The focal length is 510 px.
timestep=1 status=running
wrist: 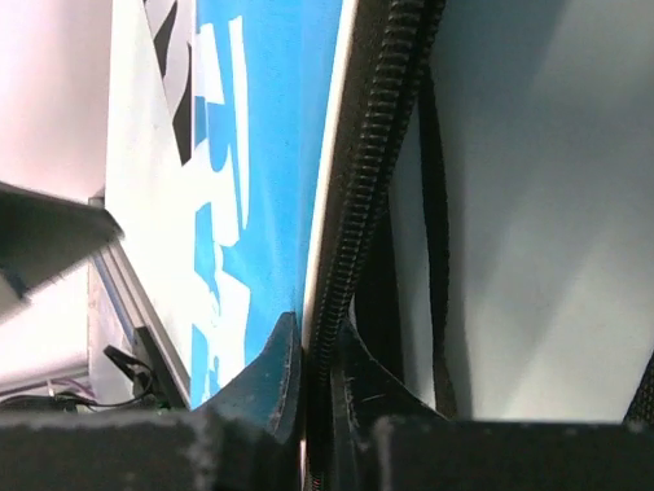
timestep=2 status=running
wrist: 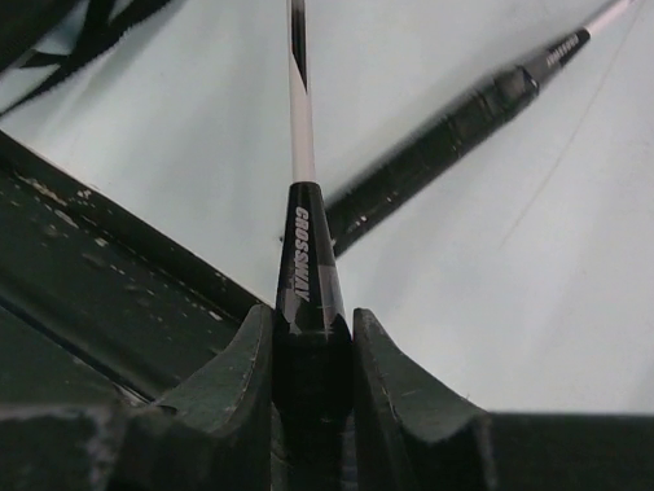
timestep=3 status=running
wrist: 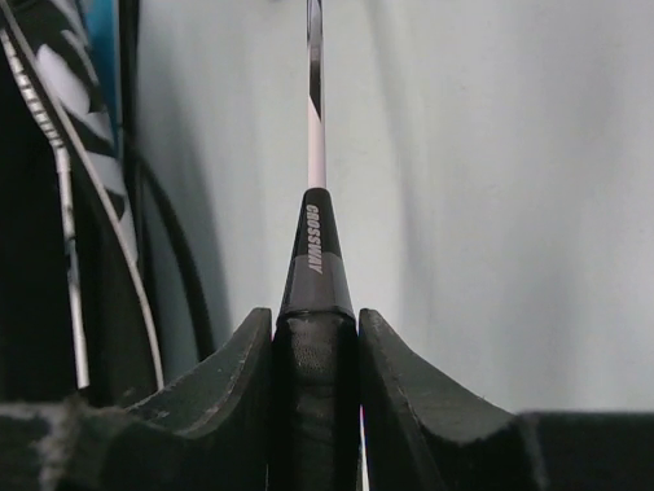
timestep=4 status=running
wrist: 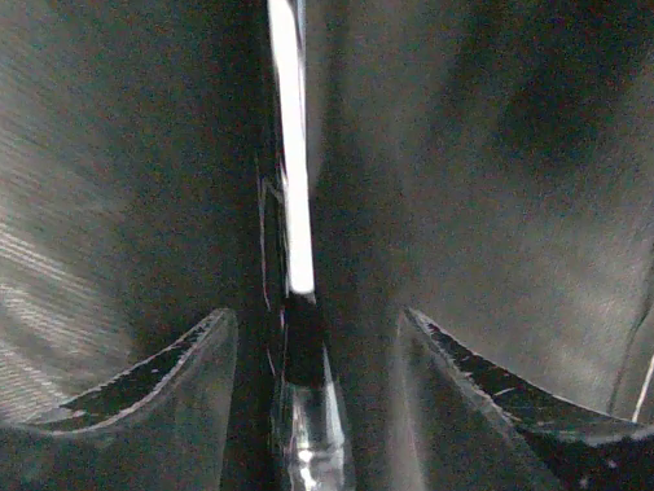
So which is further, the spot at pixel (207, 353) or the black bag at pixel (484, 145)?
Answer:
The black bag at pixel (484, 145).
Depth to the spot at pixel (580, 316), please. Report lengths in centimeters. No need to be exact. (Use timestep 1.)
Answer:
Around 13 centimeters.
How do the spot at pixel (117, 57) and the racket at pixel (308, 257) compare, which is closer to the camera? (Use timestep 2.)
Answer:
The racket at pixel (308, 257).
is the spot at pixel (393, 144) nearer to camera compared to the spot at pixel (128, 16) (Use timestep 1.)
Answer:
Yes.
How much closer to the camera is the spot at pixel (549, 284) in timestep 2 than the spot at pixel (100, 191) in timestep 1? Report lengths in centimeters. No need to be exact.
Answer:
32 centimeters.
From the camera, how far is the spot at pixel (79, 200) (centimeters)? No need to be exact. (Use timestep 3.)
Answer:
Around 35 centimeters.
